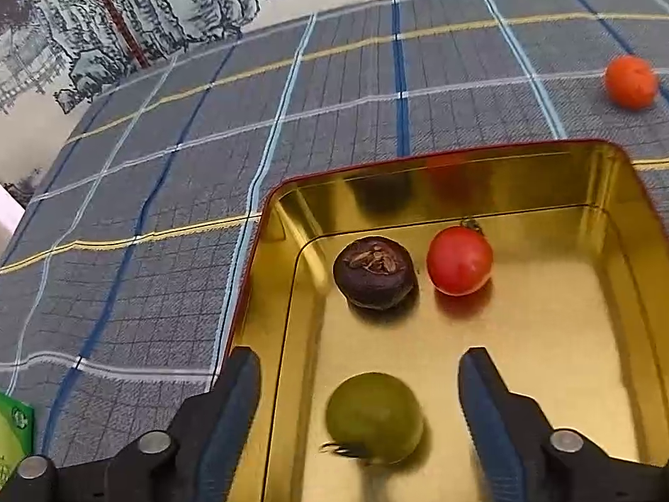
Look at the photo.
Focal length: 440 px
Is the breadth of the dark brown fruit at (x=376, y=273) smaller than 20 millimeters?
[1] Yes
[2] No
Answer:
2
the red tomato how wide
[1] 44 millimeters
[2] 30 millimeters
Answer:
2
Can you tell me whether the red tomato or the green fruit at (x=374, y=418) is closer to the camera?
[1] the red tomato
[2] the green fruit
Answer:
2
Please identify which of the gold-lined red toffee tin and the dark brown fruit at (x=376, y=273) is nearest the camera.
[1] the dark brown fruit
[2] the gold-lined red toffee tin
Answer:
2
